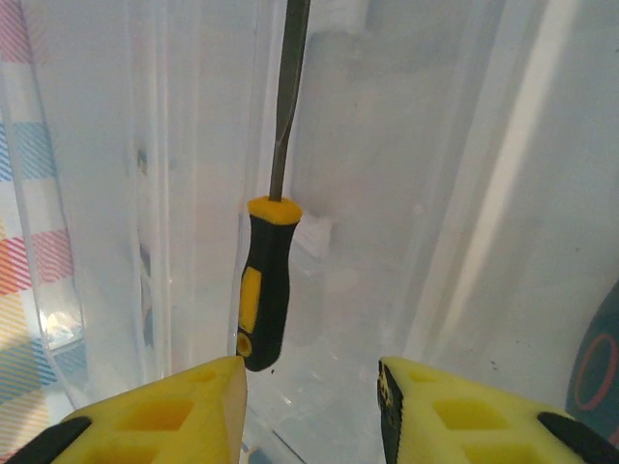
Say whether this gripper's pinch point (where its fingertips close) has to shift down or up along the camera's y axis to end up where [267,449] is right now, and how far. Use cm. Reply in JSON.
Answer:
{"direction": "down", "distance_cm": 14.3}

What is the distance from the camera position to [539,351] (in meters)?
0.147

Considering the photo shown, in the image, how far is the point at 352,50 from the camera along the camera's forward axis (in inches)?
6.98

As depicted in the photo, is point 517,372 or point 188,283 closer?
point 517,372

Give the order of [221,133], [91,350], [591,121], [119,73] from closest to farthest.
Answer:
[591,121] → [221,133] → [119,73] → [91,350]

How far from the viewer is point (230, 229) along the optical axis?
0.280 metres

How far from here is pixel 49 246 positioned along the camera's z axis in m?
0.625

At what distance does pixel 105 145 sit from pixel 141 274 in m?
0.147

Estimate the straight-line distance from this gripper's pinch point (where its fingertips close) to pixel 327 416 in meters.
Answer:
0.179

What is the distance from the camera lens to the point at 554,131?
13.0cm

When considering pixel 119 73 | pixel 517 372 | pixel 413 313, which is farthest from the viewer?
pixel 119 73

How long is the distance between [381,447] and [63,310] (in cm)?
63.1

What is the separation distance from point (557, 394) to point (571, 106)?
0.352 feet

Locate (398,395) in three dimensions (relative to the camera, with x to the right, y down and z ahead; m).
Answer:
(0.018, 0.031, 0.073)

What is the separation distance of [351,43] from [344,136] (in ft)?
0.141

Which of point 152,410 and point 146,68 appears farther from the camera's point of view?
point 146,68

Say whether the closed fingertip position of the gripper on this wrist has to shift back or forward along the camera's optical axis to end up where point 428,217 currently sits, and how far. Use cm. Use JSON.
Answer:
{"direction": "forward", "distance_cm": 7.6}

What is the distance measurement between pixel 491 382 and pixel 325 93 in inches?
6.15

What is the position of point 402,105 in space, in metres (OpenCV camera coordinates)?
(0.043, -0.056, 0.166)

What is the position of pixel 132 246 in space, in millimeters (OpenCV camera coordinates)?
(-193, 14, 422)

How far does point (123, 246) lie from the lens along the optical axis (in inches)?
17.35

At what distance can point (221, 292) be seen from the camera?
30.8cm

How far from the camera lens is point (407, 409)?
0.067m

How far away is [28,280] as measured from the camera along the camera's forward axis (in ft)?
1.998

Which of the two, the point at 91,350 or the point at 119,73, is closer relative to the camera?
the point at 119,73

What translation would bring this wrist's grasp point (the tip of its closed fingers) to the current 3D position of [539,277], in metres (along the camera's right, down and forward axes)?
(0.087, -0.018, 0.049)

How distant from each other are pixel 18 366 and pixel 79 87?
1.553 ft
